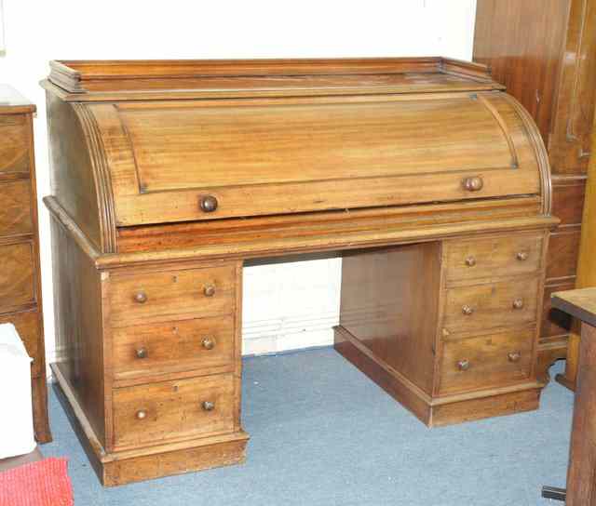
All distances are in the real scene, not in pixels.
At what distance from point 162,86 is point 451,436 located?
1653 mm

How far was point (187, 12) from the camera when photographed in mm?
3473

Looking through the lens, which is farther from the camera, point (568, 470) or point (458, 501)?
point (458, 501)

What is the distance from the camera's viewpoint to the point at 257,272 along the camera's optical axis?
391 centimetres

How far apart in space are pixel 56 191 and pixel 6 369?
2.75 feet

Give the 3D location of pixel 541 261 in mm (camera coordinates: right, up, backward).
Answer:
(915, -33, -3416)

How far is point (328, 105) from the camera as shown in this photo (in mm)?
3189

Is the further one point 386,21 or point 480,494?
point 386,21

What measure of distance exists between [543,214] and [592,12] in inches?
31.4

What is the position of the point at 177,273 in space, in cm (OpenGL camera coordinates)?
(-38, -7, -287)

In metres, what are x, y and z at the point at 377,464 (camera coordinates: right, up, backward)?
(0.28, -0.74, -3.16)

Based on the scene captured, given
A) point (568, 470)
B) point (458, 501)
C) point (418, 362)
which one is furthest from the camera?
point (418, 362)

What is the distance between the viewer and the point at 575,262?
149 inches

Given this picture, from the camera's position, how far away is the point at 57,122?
10.3 ft

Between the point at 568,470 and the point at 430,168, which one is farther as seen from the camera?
the point at 430,168

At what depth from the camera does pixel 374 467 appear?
3141 millimetres

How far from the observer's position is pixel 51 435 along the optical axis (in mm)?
3256

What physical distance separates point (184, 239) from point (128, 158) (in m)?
0.30

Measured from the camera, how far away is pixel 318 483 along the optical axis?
9.95 feet

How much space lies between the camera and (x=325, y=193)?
301 cm

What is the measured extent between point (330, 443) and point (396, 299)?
2.14ft

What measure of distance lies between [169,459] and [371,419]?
84 centimetres

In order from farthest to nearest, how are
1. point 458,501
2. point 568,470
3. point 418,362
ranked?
point 418,362 > point 458,501 > point 568,470
